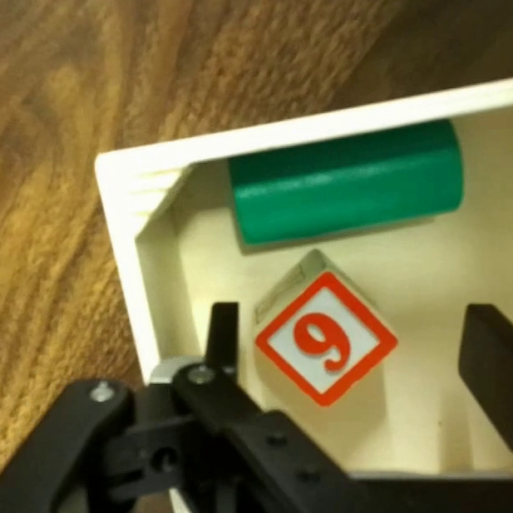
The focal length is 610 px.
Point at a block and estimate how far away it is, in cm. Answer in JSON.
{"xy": [324, 340], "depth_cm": 17.3}
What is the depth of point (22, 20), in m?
0.181
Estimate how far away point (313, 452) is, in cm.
9.2
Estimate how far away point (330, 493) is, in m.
0.082
